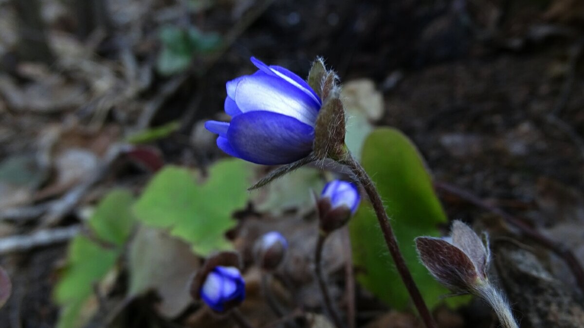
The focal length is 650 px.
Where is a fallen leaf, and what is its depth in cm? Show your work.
Pixel: (161, 269)
Endpoints: (142, 227), (180, 312)
Apparent size = √((180 - 142)² + (312 - 227)²) = 93 px
Actual size ≈ 2.3 cm
Distance from the camera = focal length × actual size / apparent size = 650 × 2.3 / 93 = 16.1 cm
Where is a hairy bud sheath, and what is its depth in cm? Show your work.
Pixel: (219, 282)
Endpoints: (212, 309), (228, 251)
Apparent size = √((228 - 212)² + (309 - 251)²) = 60 px
Actual size ≈ 1.1 cm
Distance from the camera = focal length × actual size / apparent size = 650 × 1.1 / 60 = 11.9 cm
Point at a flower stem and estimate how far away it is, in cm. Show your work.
Pixel: (322, 282)
Endpoints: (319, 233), (337, 327)
Apparent size = √((337 - 319)² + (327 - 233)²) = 96 px
Actual size ≈ 1.8 cm
Distance from the camera = focal length × actual size / apparent size = 650 × 1.8 / 96 = 12.2 cm
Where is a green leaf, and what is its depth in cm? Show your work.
Pixel: (403, 215)
Endpoints: (393, 129), (398, 308)
Apparent size = √((398 - 393)² + (308 - 129)²) = 179 px
Actual size ≈ 3.4 cm
Distance from the camera = focal length × actual size / apparent size = 650 × 3.4 / 179 = 12.3 cm
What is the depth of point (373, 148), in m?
0.126
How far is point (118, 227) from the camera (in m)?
0.174
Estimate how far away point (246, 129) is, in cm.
8.7
